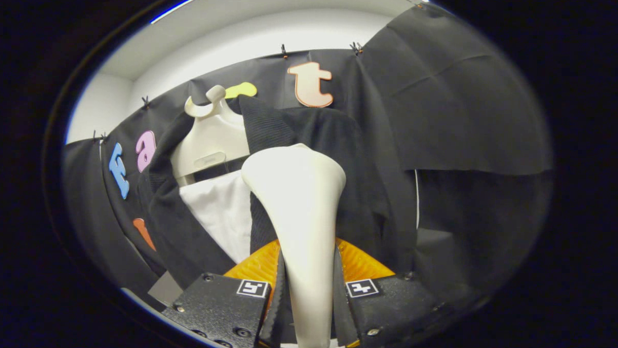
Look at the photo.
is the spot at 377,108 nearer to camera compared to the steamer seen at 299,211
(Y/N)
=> N
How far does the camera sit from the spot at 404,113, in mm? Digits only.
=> 520
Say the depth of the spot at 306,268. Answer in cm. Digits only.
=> 9
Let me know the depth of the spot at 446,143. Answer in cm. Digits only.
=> 39
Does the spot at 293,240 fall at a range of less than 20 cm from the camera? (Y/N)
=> Y
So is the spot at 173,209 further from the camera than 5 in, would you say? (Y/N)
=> Y
